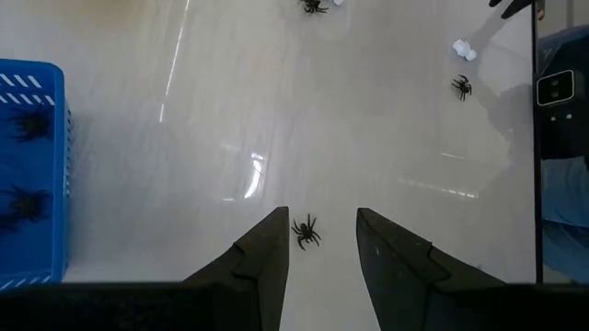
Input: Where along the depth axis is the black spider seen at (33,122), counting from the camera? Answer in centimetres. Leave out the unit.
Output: 22.3
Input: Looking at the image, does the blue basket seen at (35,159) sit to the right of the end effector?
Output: nope
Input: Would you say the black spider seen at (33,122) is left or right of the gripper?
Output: left
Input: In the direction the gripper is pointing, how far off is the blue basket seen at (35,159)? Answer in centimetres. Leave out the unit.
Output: 11.4
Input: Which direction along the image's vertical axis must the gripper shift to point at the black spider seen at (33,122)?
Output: up
